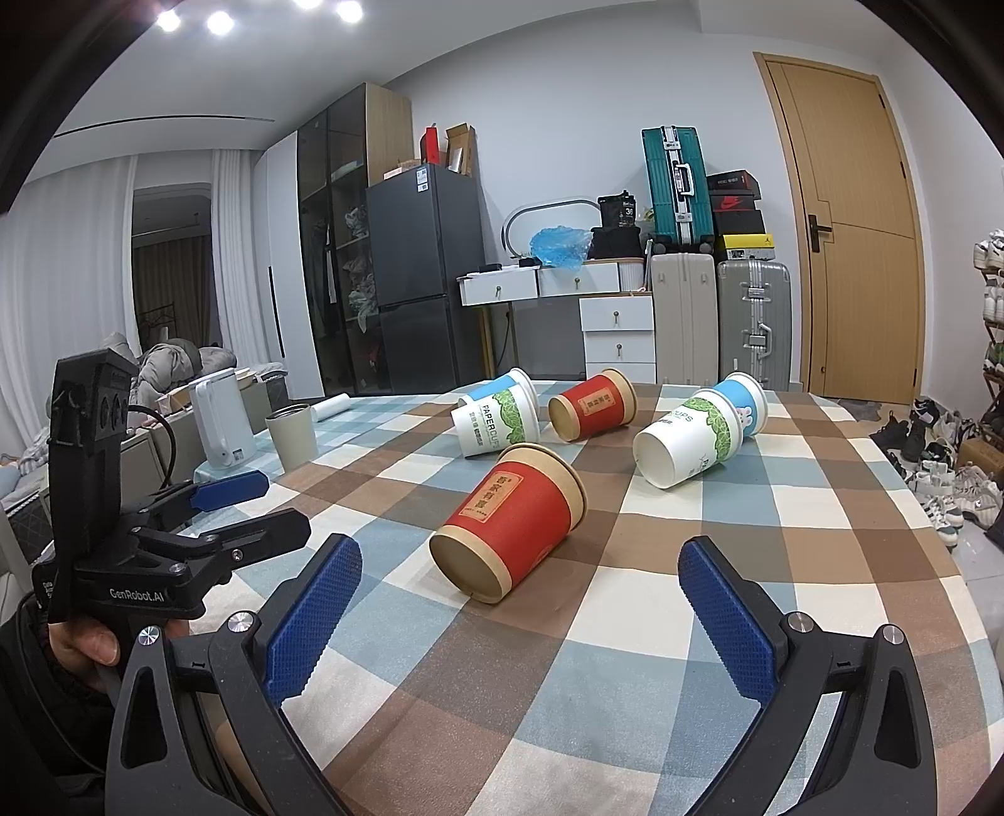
**How far is the red cup @ (521, 511) from where the picture was taken?
A: 4 in B: 8 in C: 6 in**
B

**Does the red cup @ (521, 511) measure less than 3.8 in from side to side?
A: Yes B: No**
A

**Let me know the depth of the green-print white cup @ (698, 434).
A: 40 in B: 6 in C: 12 in D: 22 in**
C

**Give me a length estimate for the red cup @ (521, 511).
A: 4 in B: 3 in**
A

